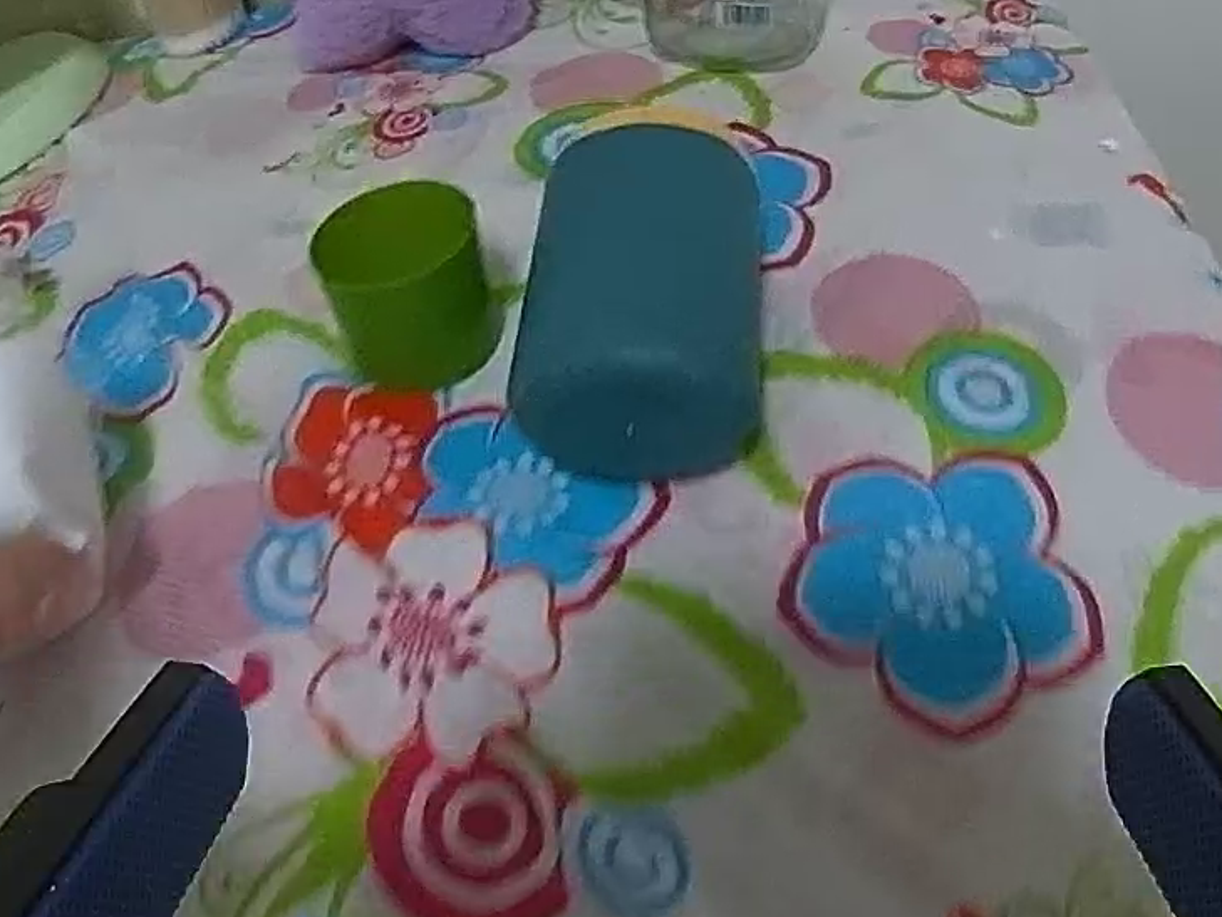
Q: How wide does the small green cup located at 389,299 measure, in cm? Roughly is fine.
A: Looks like 5 cm.
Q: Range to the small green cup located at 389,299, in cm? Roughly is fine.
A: 29 cm, roughly.
